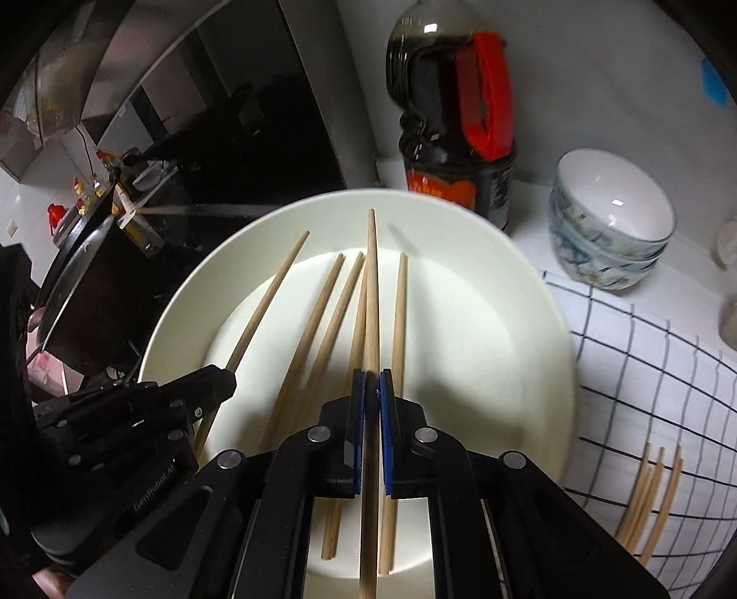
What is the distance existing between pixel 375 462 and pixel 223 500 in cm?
5.9

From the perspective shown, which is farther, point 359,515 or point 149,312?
point 149,312

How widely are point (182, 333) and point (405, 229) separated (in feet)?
0.69

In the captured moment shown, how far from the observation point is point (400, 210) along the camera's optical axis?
0.21 m

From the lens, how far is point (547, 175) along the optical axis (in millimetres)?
232

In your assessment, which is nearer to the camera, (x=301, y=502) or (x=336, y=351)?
(x=301, y=502)

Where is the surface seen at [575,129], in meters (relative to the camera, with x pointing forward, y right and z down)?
(0.173, 0.197, -0.177)

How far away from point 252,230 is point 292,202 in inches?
5.37

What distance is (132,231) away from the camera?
0.74 metres

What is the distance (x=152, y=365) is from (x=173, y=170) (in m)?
1.00

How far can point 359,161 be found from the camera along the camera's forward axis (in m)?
0.29

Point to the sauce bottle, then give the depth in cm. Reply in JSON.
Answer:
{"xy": [452, 115], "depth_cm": 15.6}

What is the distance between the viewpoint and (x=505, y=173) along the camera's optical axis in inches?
7.14

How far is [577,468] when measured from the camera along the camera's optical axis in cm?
13.8

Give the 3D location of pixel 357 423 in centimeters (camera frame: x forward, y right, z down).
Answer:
(8.5, -0.4, 3.4)

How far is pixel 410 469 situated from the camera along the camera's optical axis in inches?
2.72

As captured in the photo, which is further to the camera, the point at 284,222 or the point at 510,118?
the point at 284,222

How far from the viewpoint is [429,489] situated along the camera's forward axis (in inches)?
2.55
